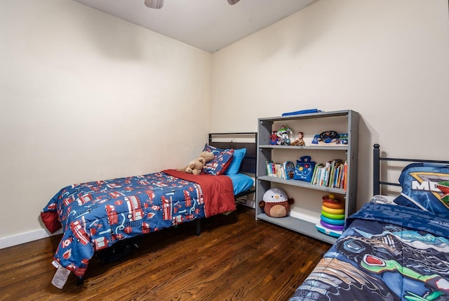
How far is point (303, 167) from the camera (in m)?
2.367
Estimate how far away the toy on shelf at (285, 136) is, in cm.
250.2
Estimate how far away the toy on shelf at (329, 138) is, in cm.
209.4
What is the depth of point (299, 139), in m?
2.419
